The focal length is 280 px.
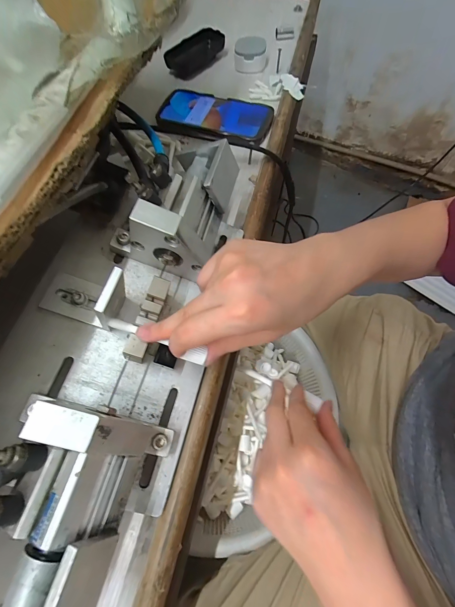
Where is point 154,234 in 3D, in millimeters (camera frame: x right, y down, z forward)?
(-58, -55, 226)

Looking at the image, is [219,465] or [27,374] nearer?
[27,374]

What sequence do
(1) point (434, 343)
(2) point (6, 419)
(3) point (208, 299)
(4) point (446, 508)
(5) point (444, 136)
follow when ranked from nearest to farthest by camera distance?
1. (3) point (208, 299)
2. (2) point (6, 419)
3. (4) point (446, 508)
4. (1) point (434, 343)
5. (5) point (444, 136)

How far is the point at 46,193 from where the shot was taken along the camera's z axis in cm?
18.2

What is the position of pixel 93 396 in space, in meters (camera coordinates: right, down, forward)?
(-0.110, 0.076, 0.231)

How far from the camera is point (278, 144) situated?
403 mm

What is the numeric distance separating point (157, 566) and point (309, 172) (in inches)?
61.87

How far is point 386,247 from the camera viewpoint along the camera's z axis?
0.235 meters

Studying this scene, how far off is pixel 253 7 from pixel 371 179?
98.3cm

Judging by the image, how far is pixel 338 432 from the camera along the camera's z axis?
0.223m

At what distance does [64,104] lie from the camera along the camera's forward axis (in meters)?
0.191

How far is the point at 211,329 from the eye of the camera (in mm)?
174

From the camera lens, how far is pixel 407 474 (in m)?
0.299

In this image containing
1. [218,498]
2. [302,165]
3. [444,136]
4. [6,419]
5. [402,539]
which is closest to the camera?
[6,419]

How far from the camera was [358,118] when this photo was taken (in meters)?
1.213

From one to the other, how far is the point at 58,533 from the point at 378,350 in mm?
390

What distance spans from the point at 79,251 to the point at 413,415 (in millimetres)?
392

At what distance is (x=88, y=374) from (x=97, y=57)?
0.244 metres

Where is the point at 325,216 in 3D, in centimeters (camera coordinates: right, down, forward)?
(49.7, -44.4, 144.3)

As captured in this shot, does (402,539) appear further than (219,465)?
No

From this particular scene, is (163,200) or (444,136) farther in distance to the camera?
(444,136)

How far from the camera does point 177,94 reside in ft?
1.477

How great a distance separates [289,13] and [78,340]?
0.772 metres
